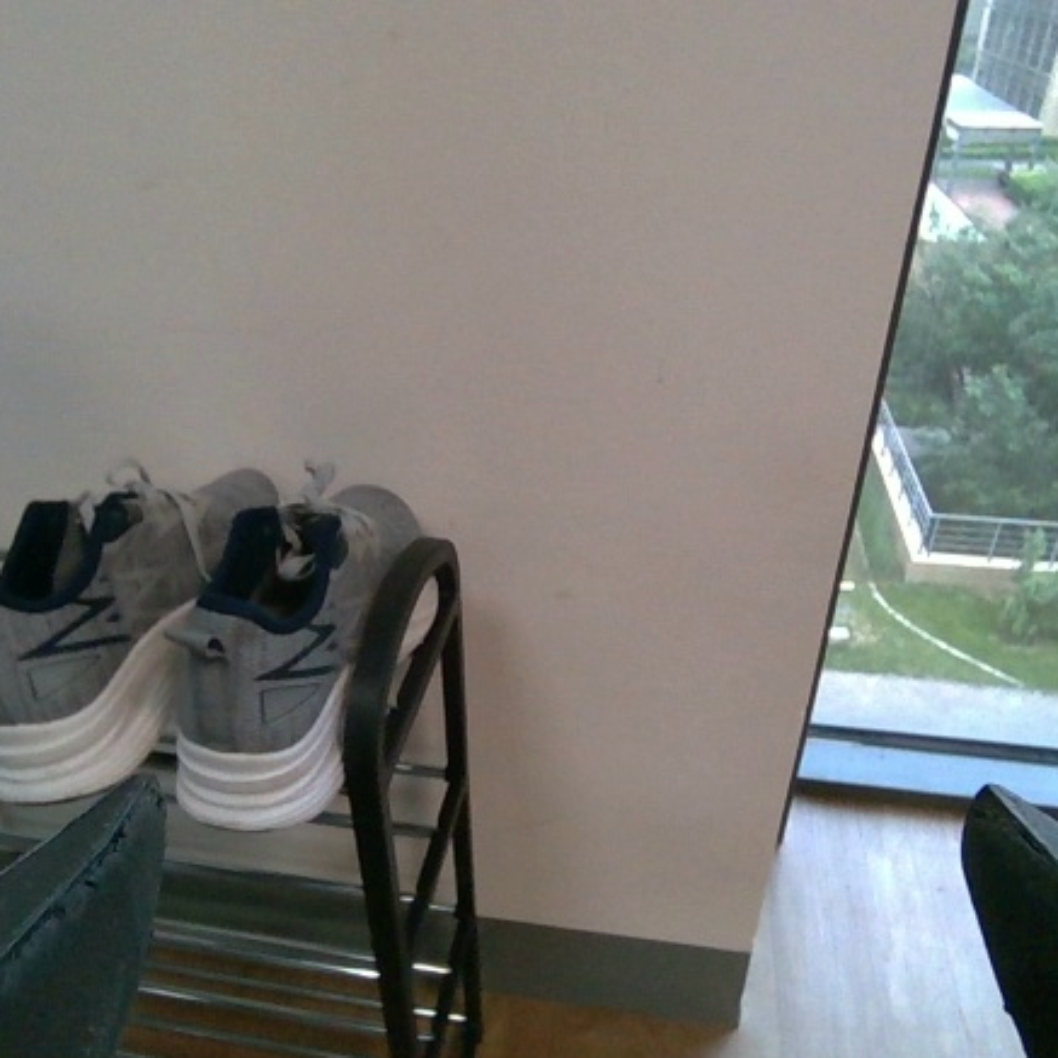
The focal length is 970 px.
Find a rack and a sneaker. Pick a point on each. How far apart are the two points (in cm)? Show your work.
Rack: pixel (318, 1027), depth: about 91.8 cm
Sneaker: pixel (64, 652), depth: about 41.1 cm
Offset across the image: about 39.1 cm
Depth offset = 91.8 - 41.1 = 50.7 cm
Total distance = sqrt(offset across the image^2 + depth offset^2) = sqrt(39.1^2 + 50.7^2) = 64.0 cm
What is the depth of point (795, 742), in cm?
70.1
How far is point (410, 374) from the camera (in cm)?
58.6
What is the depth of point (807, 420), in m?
0.57
